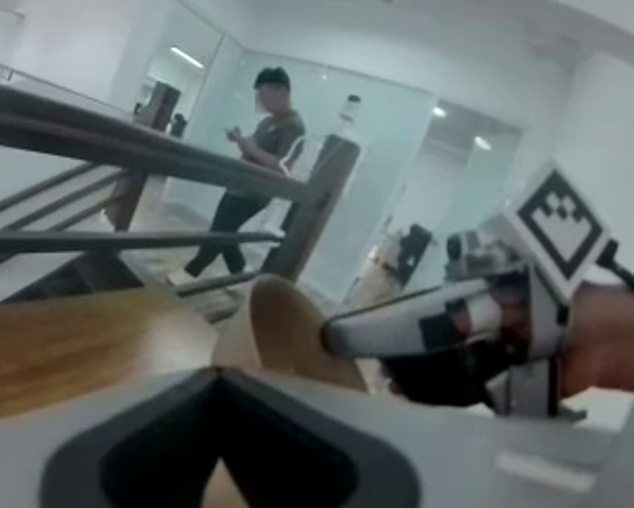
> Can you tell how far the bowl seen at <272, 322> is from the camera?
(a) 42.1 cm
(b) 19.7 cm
b
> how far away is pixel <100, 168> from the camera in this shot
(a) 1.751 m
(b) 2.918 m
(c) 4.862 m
a
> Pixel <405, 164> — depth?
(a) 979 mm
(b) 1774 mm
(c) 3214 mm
c
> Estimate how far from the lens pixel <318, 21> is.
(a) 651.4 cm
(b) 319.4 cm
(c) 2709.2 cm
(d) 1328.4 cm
b
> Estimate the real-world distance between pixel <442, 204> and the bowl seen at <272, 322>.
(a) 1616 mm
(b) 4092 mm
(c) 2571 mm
b
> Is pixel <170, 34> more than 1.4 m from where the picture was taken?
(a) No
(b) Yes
b
